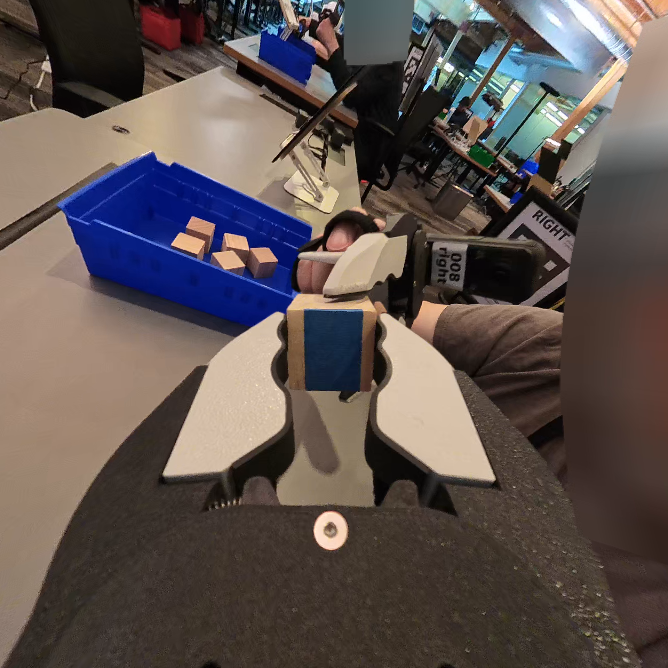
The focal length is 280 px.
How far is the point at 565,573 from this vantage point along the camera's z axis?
0.048m

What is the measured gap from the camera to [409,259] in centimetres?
20.8

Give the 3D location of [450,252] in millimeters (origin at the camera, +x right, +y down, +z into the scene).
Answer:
(97, -67, 232)

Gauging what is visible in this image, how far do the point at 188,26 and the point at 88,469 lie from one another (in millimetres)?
5519

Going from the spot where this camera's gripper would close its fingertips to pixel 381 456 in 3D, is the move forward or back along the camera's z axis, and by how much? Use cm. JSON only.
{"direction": "back", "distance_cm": 7.3}

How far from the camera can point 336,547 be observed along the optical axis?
0.158ft

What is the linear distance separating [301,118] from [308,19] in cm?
126.1

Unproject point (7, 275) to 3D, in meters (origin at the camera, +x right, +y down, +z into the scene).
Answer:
(-0.388, -0.069, 0.333)

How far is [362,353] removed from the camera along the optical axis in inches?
4.89

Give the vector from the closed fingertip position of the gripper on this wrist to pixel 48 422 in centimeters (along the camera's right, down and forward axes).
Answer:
(-27.3, 9.3, 12.5)

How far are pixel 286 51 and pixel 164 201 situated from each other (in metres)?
1.605

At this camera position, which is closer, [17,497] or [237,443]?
[237,443]

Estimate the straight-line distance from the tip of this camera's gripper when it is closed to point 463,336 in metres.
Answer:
0.316

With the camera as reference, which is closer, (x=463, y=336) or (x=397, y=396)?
(x=397, y=396)

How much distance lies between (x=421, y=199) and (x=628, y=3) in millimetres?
3683

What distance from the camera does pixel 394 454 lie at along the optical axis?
68 mm

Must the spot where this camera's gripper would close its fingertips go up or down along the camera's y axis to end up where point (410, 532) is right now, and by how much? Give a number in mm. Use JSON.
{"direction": "down", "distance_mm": 43}

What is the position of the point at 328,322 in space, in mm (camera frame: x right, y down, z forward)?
(-2, -5, 119)

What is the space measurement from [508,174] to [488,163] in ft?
3.093

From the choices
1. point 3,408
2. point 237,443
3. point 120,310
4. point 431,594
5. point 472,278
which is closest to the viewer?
point 431,594

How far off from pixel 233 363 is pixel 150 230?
20.02 inches

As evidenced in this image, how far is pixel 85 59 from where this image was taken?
91.4 centimetres

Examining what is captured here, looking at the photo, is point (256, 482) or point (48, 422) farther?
point (48, 422)

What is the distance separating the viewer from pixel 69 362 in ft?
1.009

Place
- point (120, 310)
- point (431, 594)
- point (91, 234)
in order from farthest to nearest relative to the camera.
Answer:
point (120, 310) → point (91, 234) → point (431, 594)

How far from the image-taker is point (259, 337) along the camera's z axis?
0.353 feet

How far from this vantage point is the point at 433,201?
14.277 ft
